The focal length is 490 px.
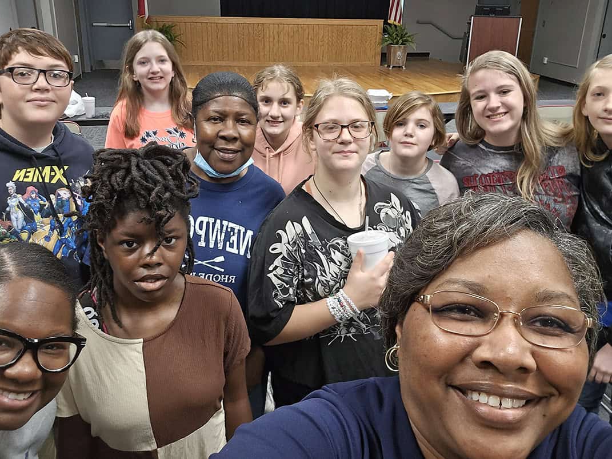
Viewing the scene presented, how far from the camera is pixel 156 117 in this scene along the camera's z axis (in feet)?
8.60

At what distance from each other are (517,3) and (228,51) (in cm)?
827

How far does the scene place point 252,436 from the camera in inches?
33.8

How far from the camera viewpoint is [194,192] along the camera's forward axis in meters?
1.36

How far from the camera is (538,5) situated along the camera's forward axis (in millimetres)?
13153

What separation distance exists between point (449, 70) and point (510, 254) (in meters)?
11.1

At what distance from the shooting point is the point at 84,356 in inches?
46.5

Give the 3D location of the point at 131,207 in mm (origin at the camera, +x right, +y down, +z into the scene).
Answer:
(-434, -55, 1213)

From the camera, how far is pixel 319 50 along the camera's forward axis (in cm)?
1120

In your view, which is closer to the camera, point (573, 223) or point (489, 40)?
point (573, 223)

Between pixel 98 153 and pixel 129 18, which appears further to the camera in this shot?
pixel 129 18

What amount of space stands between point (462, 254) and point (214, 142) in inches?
42.1

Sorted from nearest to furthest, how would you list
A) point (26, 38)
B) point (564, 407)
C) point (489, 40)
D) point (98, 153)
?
point (564, 407) → point (98, 153) → point (26, 38) → point (489, 40)

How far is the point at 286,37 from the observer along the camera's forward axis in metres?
11.0

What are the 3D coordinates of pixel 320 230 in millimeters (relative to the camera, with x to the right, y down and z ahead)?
(47, 2, 1534)

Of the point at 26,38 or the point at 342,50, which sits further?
the point at 342,50

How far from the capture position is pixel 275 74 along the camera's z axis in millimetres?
2453

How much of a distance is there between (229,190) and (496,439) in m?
1.19

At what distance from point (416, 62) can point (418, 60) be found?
0.34 meters

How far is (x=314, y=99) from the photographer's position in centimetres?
174

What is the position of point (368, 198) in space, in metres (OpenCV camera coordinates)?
(0.21, -0.11, 1.66)

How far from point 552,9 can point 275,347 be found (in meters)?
14.0

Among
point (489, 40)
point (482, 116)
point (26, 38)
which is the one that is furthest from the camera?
point (489, 40)
